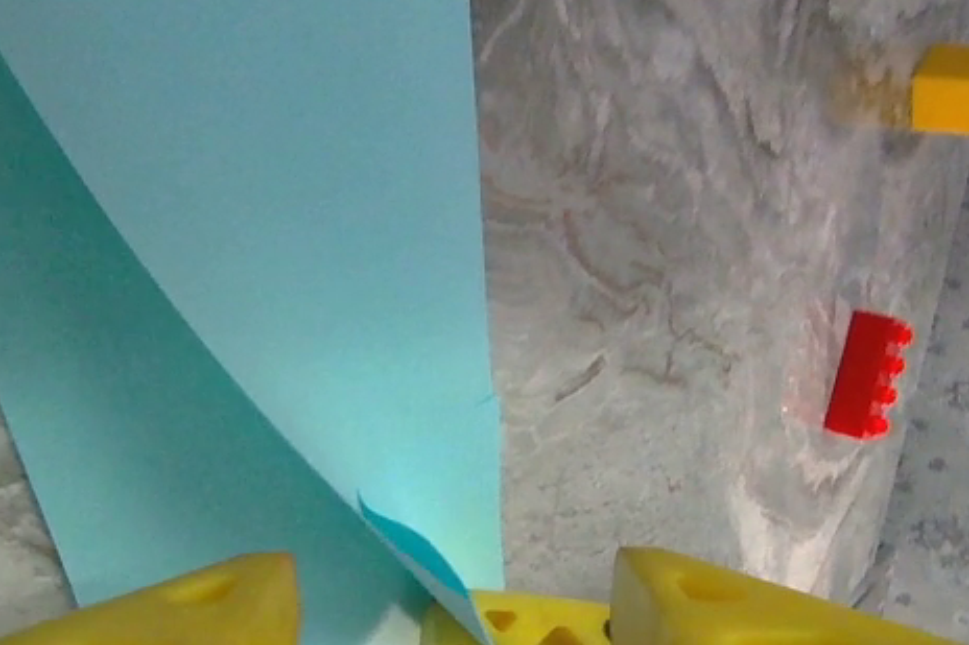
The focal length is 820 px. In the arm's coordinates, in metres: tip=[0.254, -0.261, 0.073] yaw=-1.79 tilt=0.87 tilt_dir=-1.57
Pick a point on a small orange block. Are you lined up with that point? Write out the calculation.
Small orange block: at (965, 86)
Going straight down, the gripper lands at: (169, 439)
Error right in the image: about 0.411 m
Error up in the image: about 0.042 m
Image right, in the arm's axes = (cos(yaw), sin(yaw)) = (cos(-1.79), sin(-1.79)) = (-0.217, -0.976)
Image up, in the arm's axes = (-sin(yaw), cos(yaw)) = (0.976, -0.217)
Move = error right * image right + error up * image up = 0.411 * (-0.217, -0.976) + 0.042 * (0.976, -0.217) = (-0.048, -0.410) m
Goal = tip + move = (0.254, -0.261) + (-0.048, -0.410) = (0.206, -0.671) m
Length of the move = sqrt((-0.048)^2 + (-0.410)^2) = 0.413 m
Lined up (within 0.02 m)? 0.413 >= 0.02, so no
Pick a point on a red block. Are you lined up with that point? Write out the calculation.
Red block: at (878, 337)
Going straight down, the gripper lands at: (169, 439)
Error right in the image: about 0.373 m
Error up in the image: about -0.079 m, after correcting for the viewing angle (in raw pixels, the point is above the landing spot)
Image right, in the arm's axes = (cos(yaw), sin(yaw)) = (cos(-1.79), sin(-1.79)) = (-0.217, -0.976)
Image up, in the arm's axes = (-sin(yaw), cos(yaw)) = (0.976, -0.217)
Move = error right * image right + error up * image up = 0.373 * (-0.217, -0.976) + (-0.079) * (0.976, -0.217) = (-0.158, -0.347) m
Goal = tip + move = (0.254, -0.261) + (-0.158, -0.347) = (0.096, -0.608) m
Length of the move = sqrt((-0.158)^2 + (-0.347)^2) = 0.381 m
Lined up (within 0.02 m)? 0.381 >= 0.02, so no
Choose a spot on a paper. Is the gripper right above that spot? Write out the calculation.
Paper: at (195, 170)
Going straight down, the gripper lands at: (169, 439)
Error right in the image: about 0.009 m
Error up in the image: about 0.042 m
Image right, in the arm's axes = (cos(yaw), sin(yaw)) = (cos(-1.79), sin(-1.79)) = (-0.217, -0.976)
Image up, in the arm's axes = (-sin(yaw), cos(yaw)) = (0.976, -0.217)
Move = error right * image right + error up * image up = 0.009 * (-0.217, -0.976) + 0.042 * (0.976, -0.217) = (0.039, -0.018) m
Goal = tip + move = (0.254, -0.261) + (0.039, -0.018) = (0.293, -0.279) m
Length of the move = sqrt(0.039^2 + (-0.018)^2) = 0.043 m
Lined up (within 0.02 m)? 0.043 >= 0.02, so no
